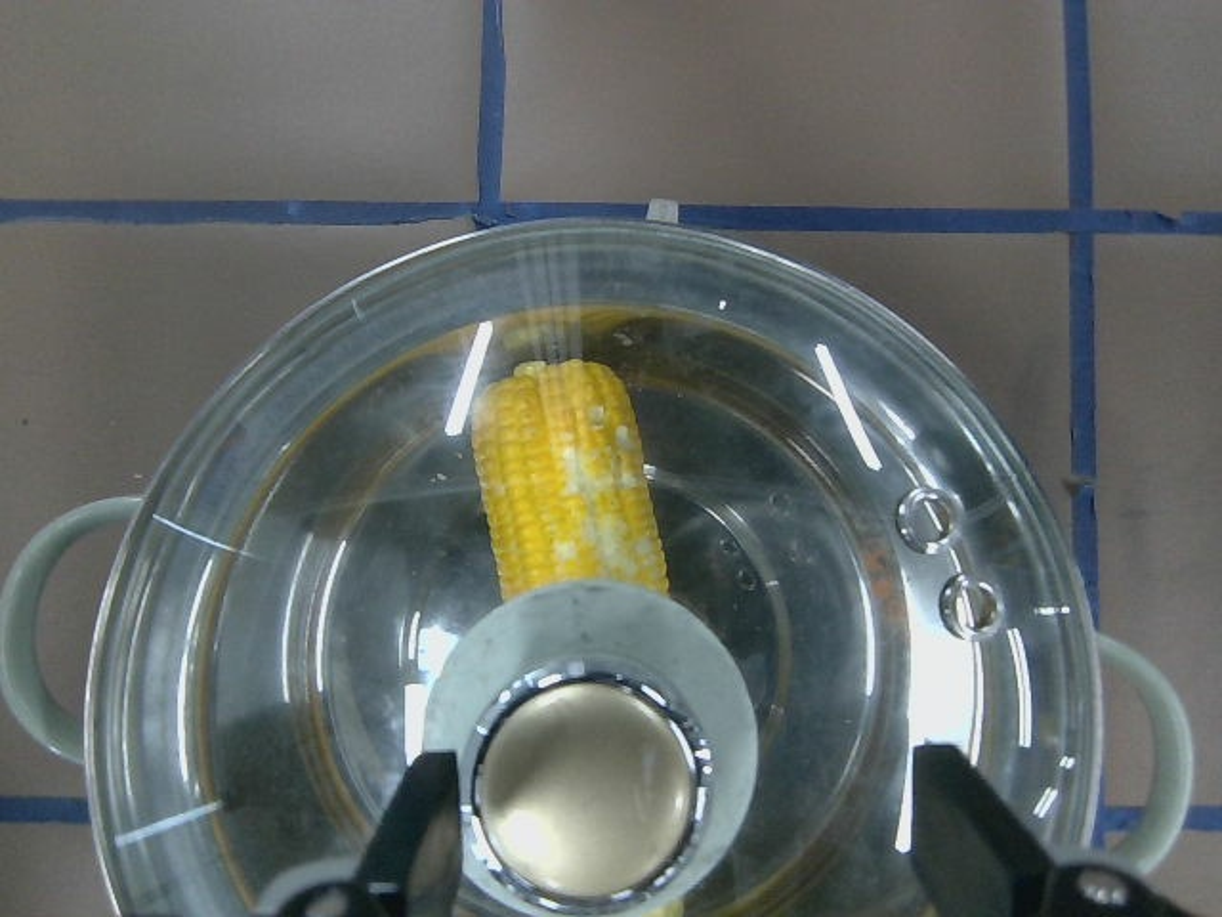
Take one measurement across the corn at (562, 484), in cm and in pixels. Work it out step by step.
Physical size ~ 4.8 cm
Opposite edges: (484, 500), (641, 468)
Size in the image = sqrt((641 - 484)**2 + (500 - 468)**2) = 160 px
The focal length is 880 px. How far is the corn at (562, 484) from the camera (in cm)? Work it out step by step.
Depth = focal length * physical size / size in the image = 880 * 4.8 / 160 = 26.4 cm
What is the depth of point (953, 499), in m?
0.22
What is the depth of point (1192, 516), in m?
0.35
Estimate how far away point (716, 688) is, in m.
0.18
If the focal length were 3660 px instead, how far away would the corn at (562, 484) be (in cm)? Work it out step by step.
Depth = focal length * physical size / size in the image = 3660 * 4.8 / 160 = 109.8 cm
